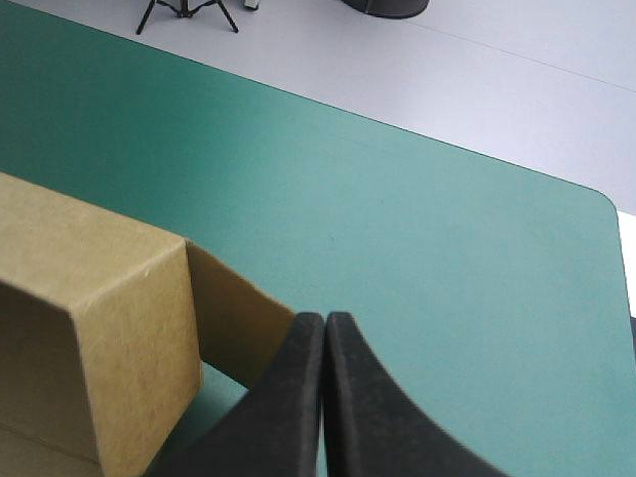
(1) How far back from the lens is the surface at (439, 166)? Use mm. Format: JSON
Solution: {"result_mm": 667}
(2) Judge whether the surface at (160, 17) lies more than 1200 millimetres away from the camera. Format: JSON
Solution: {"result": true}
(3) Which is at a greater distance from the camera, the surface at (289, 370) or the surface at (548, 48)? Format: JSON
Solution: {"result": "surface at (548, 48)"}
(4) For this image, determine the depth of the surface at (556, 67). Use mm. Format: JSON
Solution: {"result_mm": 2133}
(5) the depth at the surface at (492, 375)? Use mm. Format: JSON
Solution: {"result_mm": 518}
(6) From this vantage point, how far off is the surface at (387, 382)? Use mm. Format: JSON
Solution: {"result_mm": 89}
